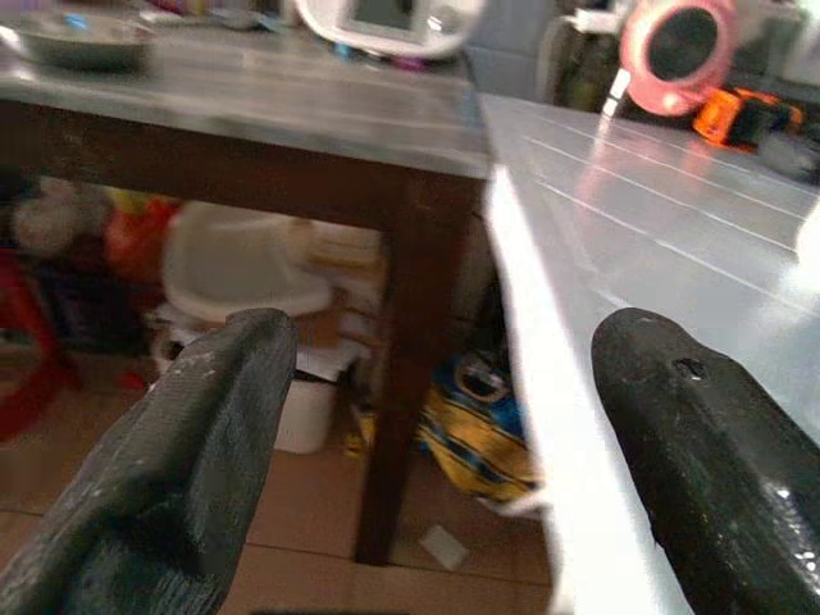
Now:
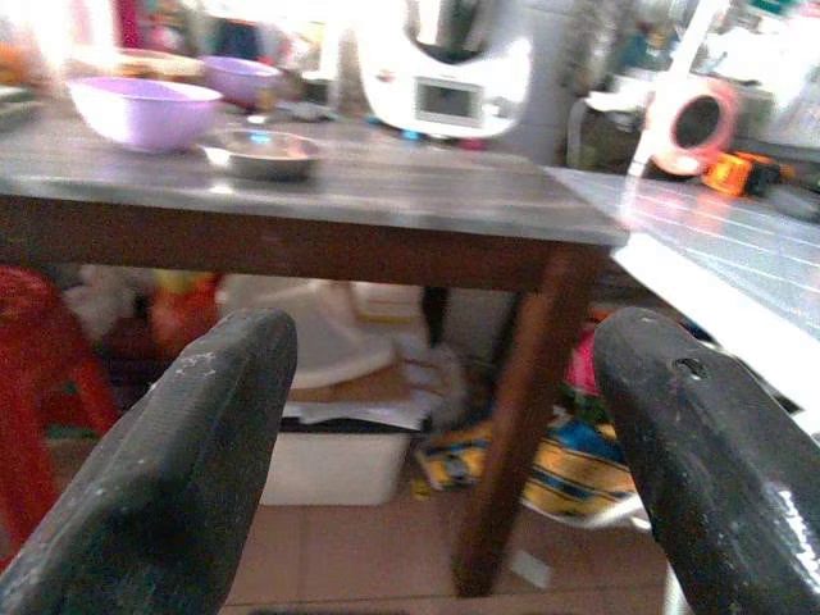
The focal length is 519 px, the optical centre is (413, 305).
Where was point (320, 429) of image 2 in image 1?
hidden
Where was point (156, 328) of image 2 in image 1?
[108, 247]
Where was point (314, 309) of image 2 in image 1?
[266, 244]
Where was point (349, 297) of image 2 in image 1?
[307, 237]
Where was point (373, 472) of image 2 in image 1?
[292, 418]
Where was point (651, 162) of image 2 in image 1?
[627, 97]
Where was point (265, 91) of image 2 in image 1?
out of view
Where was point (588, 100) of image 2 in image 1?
[573, 19]
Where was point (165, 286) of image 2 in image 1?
[117, 205]
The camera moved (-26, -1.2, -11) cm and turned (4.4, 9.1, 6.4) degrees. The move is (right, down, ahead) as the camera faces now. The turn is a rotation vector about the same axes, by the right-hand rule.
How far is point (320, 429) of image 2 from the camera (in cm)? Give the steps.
Match in image 1: hidden, so can't triangulate
Depth by eye ≈ 90.9 cm
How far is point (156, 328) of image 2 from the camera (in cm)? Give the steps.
Match in image 1: (108, 247)
Lens distortion: small
With the camera's turn undone = (108, 247) rotated by (-4.4, -9.1, -6.4) degrees = (-17, 326)
Shift in x = -17 - 156 = -173 px
Pixels from centre = -17 - 413 = -430 px
Depth = (focal length × move right - pixels from centre × move ahead) / shift = (519 × (-26) - (-430) × (-11)) / (-173) = (-13494 - 4730) / (-173) = -18224 / (-173) = 105.3 cm
